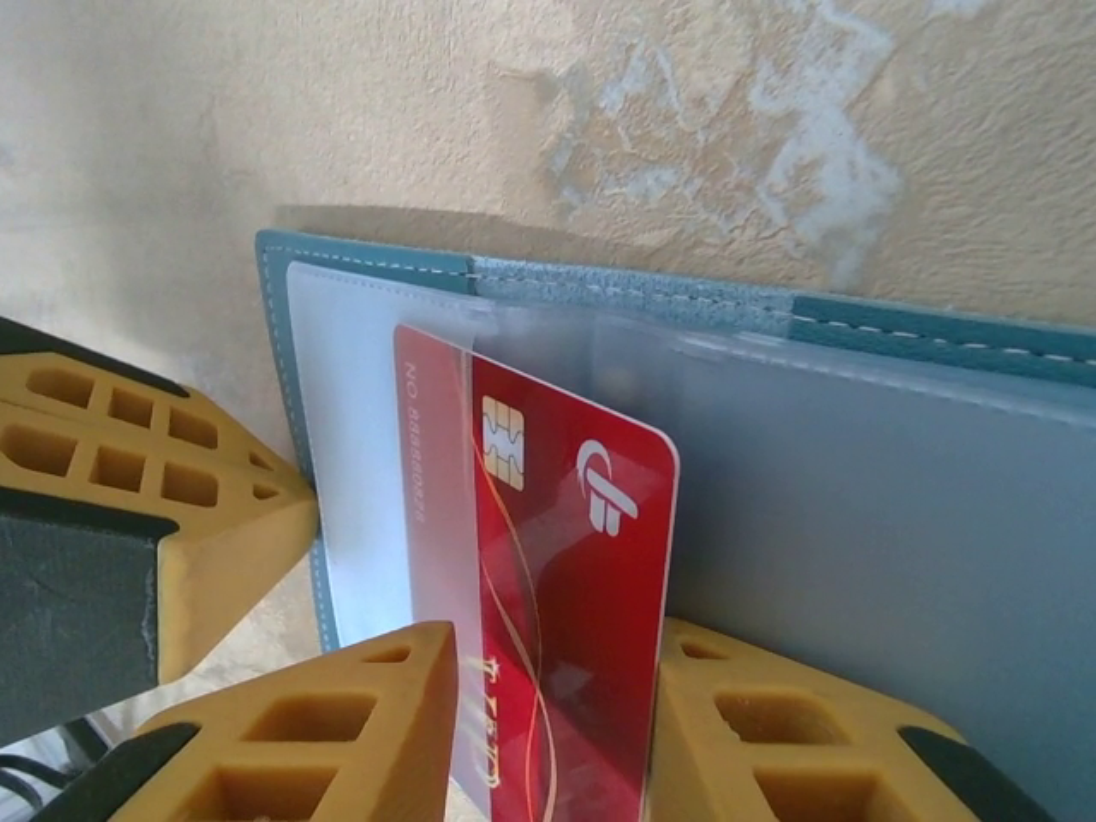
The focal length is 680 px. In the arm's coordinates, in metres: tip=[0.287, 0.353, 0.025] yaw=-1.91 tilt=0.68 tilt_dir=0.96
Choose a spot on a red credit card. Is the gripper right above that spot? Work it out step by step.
Red credit card: pixel (542, 495)
Where the gripper would land: (548, 650)
Offset right in the picture: about 0.001 m
Offset up in the picture: about 0.025 m
Picture right, in the arm's axes = (cos(yaw), sin(yaw)) = (cos(-1.91), sin(-1.91)) = (-0.333, -0.943)
Picture up, in the arm's axes = (-sin(yaw), cos(yaw)) = (0.943, -0.333)
Move = offset right * picture right + offset up * picture up = 0.001 * (-0.333, -0.943) + 0.025 * (0.943, -0.333) = (0.023, -0.009) m
Target = tip + move = (0.287, 0.353) + (0.023, -0.009) = (0.310, 0.344) m
Distance to move = sqrt(0.023^2 + (-0.009)^2) = 0.025 m
Lined up (within 0.02 m)? 0.025 >= 0.02, so no
